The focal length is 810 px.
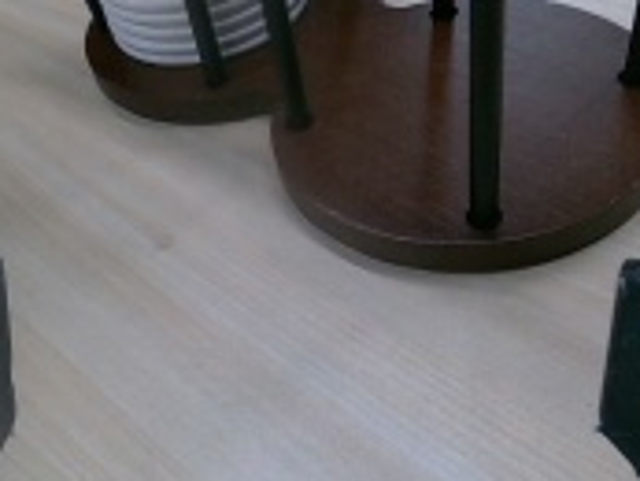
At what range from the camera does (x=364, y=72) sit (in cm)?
24.5

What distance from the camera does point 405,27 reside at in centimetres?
25.8

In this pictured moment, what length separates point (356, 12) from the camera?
26.9 centimetres

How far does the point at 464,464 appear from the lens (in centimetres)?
16.6

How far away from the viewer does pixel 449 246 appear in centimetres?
19.4

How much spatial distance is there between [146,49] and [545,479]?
0.594ft

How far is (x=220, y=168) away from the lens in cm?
24.2

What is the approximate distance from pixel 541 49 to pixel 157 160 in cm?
11.8

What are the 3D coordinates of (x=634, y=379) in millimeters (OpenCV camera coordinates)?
(35, 16, 94)

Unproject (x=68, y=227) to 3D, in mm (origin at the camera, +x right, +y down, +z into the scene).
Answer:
(-75, -4, 234)

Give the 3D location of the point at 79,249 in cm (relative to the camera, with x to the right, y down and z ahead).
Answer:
(-7.0, 0.3, 22.7)

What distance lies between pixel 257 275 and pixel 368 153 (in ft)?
0.147

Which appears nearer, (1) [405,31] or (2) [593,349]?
(2) [593,349]

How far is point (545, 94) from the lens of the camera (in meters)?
0.225

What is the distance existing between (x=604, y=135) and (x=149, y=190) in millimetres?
127

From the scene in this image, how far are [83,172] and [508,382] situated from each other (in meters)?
0.147

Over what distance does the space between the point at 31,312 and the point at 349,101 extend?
10.8 cm

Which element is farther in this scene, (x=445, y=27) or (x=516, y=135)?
(x=445, y=27)

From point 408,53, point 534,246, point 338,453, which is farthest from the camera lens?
point 408,53

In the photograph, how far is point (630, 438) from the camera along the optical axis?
0.314ft

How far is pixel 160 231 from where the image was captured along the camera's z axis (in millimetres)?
227

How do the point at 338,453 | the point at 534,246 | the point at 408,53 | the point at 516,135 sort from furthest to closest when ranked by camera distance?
the point at 408,53
the point at 516,135
the point at 534,246
the point at 338,453

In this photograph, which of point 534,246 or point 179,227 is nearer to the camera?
point 534,246
